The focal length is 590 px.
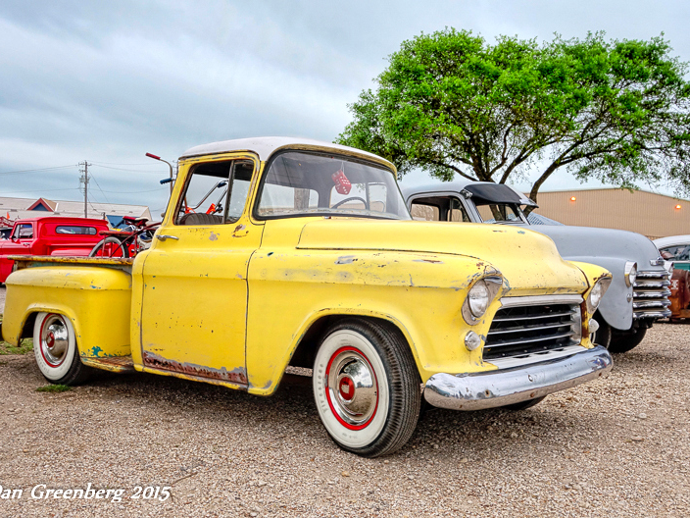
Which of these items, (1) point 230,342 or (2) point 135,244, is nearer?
(1) point 230,342

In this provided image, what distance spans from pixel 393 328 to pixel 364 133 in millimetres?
18173

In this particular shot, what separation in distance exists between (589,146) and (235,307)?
18858 mm

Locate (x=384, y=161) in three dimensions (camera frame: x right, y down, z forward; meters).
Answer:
(0.32, -0.78, 4.71)

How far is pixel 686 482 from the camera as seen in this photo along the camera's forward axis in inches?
120

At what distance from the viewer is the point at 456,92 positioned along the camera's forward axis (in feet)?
59.0

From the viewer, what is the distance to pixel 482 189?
729 cm

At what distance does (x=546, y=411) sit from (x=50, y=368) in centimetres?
407

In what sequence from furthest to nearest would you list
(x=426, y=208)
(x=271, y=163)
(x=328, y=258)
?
1. (x=426, y=208)
2. (x=271, y=163)
3. (x=328, y=258)

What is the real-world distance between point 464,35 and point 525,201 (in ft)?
44.8

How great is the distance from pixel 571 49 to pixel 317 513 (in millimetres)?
19685

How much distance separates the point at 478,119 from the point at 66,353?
51.9ft

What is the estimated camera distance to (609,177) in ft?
68.3

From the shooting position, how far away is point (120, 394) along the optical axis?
4.72 meters

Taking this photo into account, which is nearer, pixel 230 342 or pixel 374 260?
pixel 374 260

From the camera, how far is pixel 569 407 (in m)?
4.51

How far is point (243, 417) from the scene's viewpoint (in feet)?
13.4

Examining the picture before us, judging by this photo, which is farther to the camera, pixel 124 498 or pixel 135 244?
pixel 135 244

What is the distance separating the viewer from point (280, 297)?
3502mm

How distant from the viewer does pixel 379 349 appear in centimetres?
311

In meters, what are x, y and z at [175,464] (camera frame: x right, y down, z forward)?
(-0.92, 1.11, 3.18)

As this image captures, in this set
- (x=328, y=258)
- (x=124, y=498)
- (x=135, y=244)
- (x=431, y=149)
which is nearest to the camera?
(x=124, y=498)

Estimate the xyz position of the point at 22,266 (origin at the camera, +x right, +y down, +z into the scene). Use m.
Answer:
(-3.04, 0.07, 5.50)
